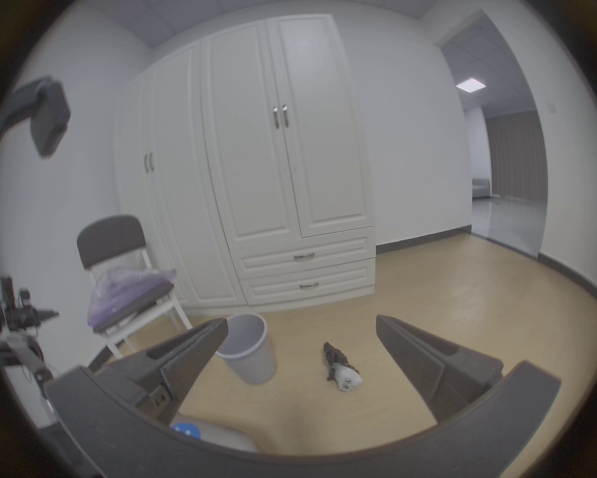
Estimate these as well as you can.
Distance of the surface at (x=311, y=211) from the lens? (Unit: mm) 788 millimetres
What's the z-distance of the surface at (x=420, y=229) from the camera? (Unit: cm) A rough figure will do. 140 centimetres
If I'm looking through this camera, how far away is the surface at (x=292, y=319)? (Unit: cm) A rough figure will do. 88 centimetres
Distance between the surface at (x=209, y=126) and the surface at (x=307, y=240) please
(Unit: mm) 781 millimetres
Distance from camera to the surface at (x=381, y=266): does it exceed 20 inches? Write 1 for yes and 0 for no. 1
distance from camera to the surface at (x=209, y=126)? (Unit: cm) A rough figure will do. 64 centimetres
